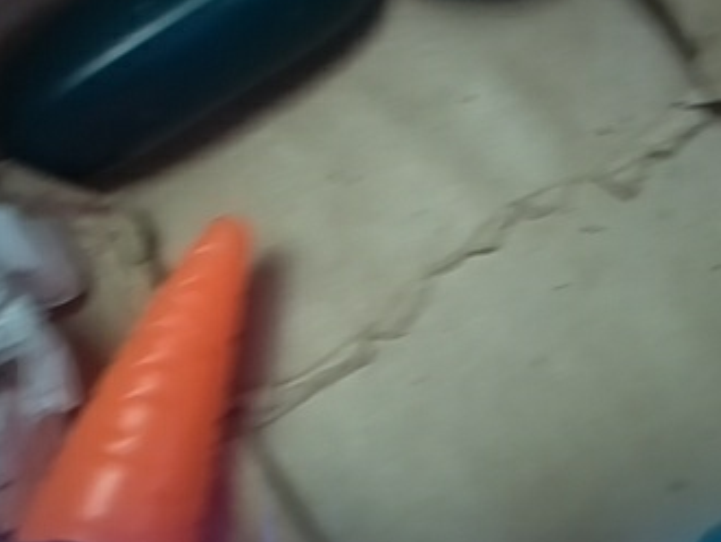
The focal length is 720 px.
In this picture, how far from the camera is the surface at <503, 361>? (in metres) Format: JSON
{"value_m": 0.116}
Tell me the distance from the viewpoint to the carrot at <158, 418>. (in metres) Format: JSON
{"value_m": 0.102}
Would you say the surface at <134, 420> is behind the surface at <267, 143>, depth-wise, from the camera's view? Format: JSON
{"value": false}
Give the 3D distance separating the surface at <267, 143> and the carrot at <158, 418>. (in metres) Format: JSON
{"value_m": 0.051}
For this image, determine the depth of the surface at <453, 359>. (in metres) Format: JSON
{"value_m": 0.117}
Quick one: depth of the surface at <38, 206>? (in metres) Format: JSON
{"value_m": 0.120}
